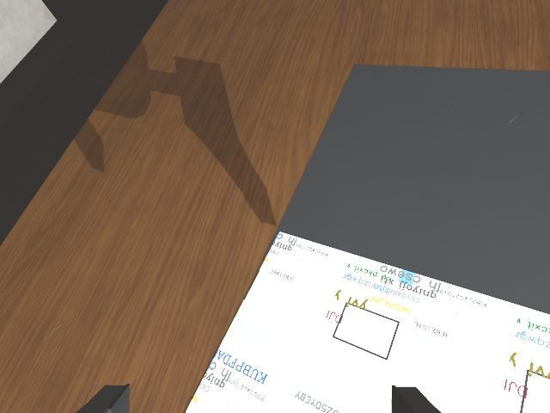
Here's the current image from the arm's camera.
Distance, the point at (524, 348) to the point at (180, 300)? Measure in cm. 19.7
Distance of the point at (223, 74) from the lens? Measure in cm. 38.7
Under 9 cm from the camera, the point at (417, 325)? No
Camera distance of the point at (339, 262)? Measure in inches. 9.3
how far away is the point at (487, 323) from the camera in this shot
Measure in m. 0.195
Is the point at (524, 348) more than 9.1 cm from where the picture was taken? Yes
